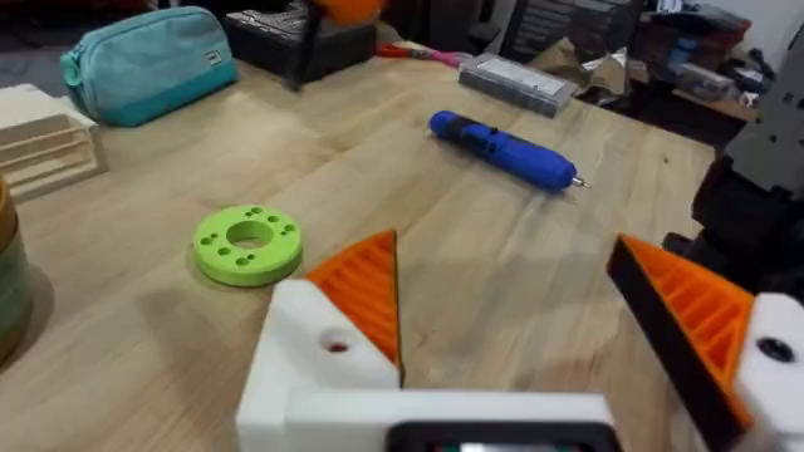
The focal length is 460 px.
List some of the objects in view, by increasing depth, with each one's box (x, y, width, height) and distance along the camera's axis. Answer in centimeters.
1. green round disc: [193, 206, 110, 80]; 40.3 cm
2. beige plastic tray: [0, 84, 107, 118]; 41.3 cm
3. teal pencil case: [60, 6, 177, 121]; 51.2 cm
4. blue electric screwdriver: [430, 110, 158, 82]; 55.9 cm
5. black case: [222, 5, 154, 78]; 68.7 cm
6. crumpled brown paper: [529, 38, 98, 59]; 166.8 cm
7. black mesh chair: [500, 0, 143, 63]; 170.7 cm

